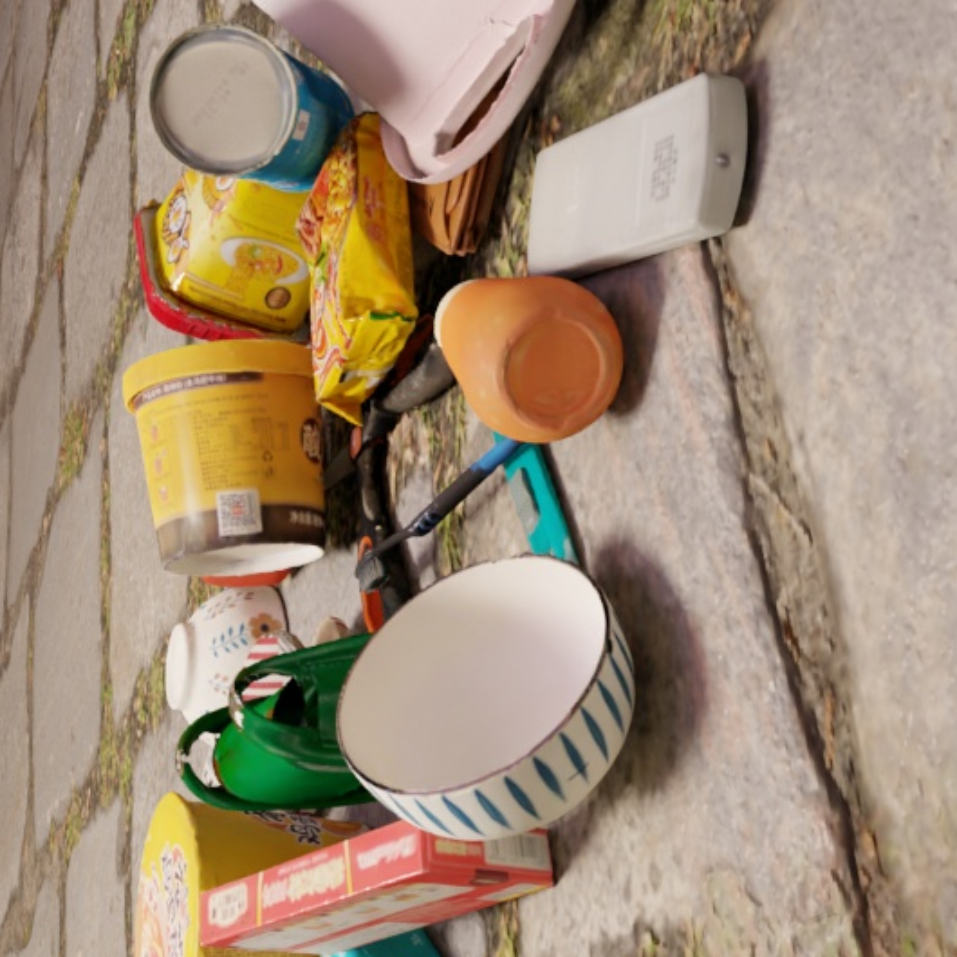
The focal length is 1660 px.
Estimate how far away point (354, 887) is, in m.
0.701
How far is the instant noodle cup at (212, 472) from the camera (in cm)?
94.6
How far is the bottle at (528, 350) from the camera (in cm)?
70.7
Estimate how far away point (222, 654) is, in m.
1.058
